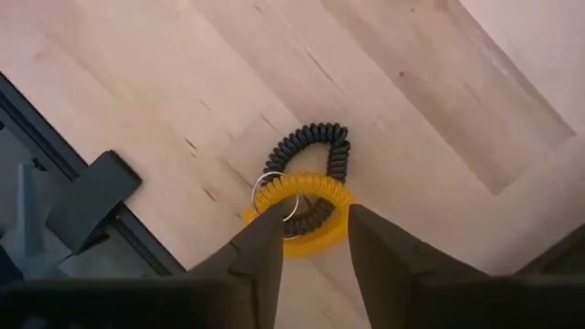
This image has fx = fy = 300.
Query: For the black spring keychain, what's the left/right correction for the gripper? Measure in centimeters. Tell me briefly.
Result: Estimate: 0.6cm to the right.
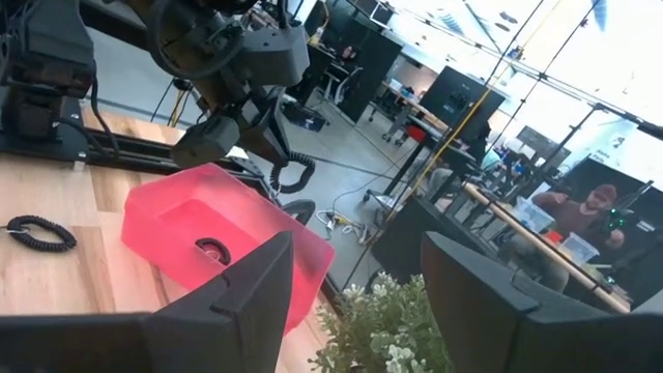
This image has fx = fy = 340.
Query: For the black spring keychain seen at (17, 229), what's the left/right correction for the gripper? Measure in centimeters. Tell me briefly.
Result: Estimate: 33.0cm to the left.
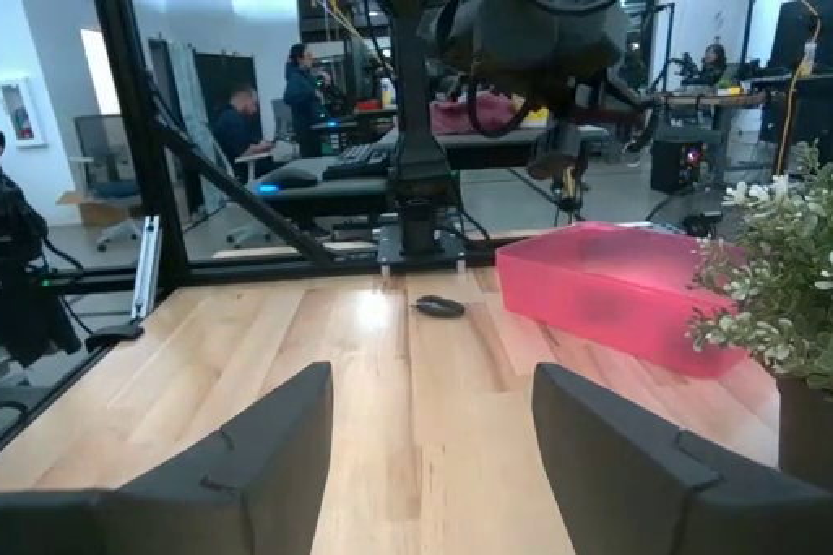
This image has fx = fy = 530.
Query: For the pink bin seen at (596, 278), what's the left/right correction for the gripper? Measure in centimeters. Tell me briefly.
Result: Estimate: 18.2cm to the right.
